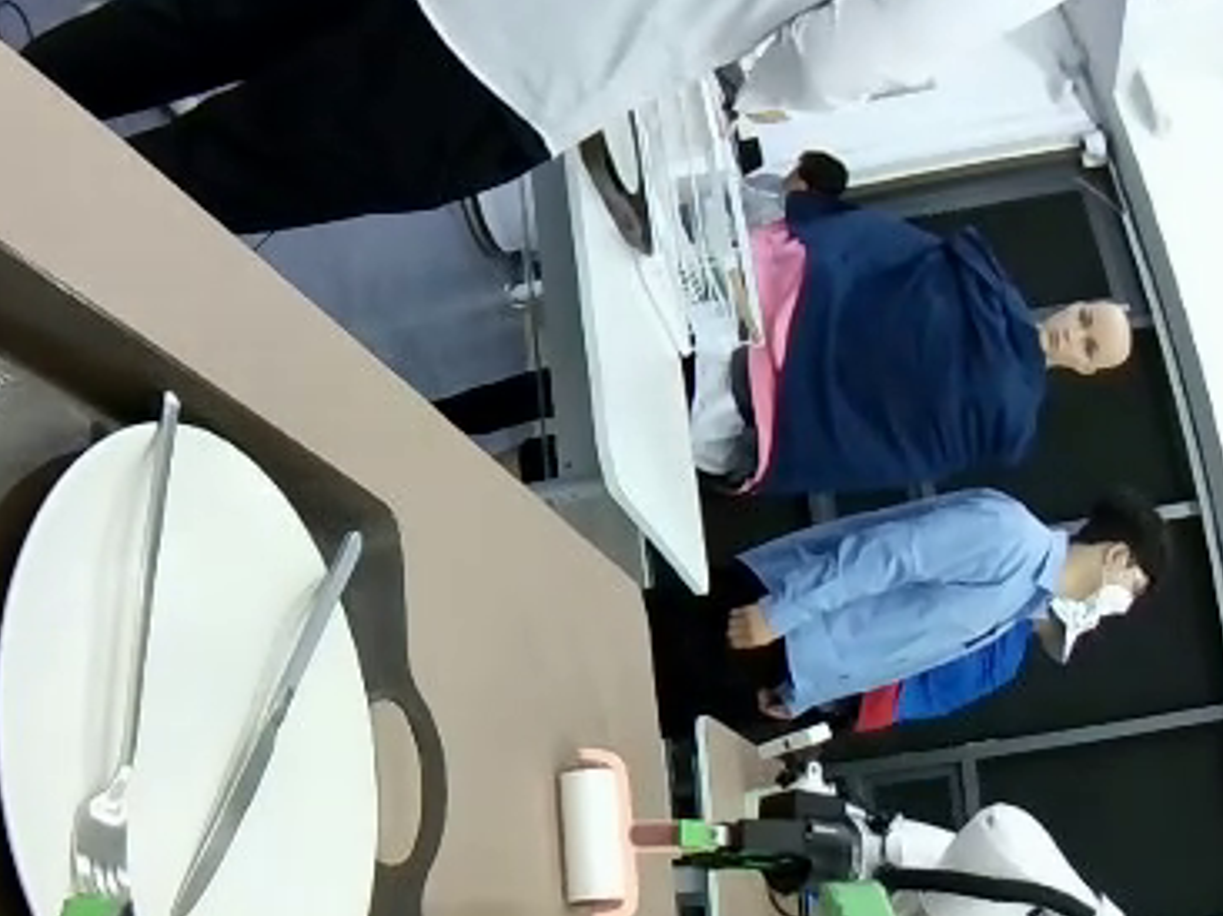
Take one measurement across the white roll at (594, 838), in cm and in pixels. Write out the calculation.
Actual size ≈ 10.3 cm
Endpoints: (590, 766), (599, 900)
Apparent size = √((599 − 590)² + (900 − 766)²) = 134 px
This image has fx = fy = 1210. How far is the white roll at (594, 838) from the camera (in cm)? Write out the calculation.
Distance from the camera = focal length × actual size ÷ apparent size = 1210 × 10.3 ÷ 134 = 93.0 cm
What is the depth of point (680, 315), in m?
1.86
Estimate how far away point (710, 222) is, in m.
1.86
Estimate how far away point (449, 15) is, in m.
1.04
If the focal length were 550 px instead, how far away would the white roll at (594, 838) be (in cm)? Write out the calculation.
Distance from the camera = focal length × actual size ÷ apparent size = 550 × 10.3 ÷ 134 = 42.3 cm
